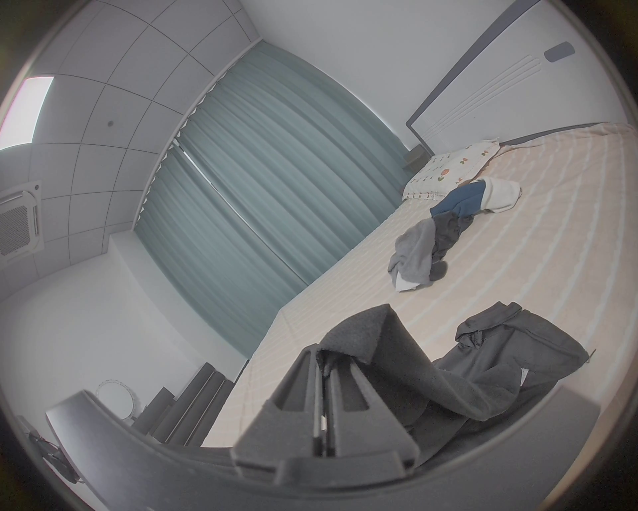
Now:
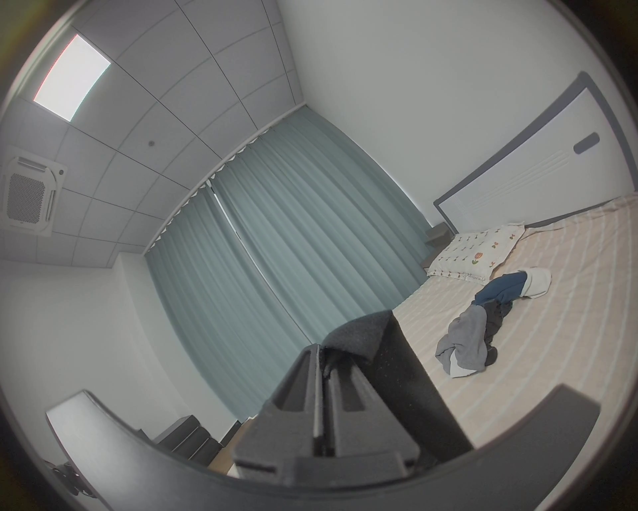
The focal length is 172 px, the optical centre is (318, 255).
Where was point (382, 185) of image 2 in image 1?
[352, 110]
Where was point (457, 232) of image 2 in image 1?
[433, 153]
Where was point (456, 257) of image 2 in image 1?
[426, 177]
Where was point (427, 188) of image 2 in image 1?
[397, 109]
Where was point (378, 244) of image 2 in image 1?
[351, 171]
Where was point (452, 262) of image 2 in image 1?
[422, 182]
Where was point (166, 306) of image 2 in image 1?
[164, 270]
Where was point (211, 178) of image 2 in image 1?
[177, 136]
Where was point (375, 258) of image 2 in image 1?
[349, 187]
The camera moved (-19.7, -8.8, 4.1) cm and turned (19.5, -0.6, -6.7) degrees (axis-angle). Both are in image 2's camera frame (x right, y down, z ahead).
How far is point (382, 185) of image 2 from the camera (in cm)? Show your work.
In image 1: (352, 110)
Lens distortion: too large to triangulate
Depth ≈ 166.5 cm
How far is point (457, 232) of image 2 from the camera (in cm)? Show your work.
In image 1: (433, 153)
Lens distortion: too large to triangulate
Depth ≈ 120.6 cm
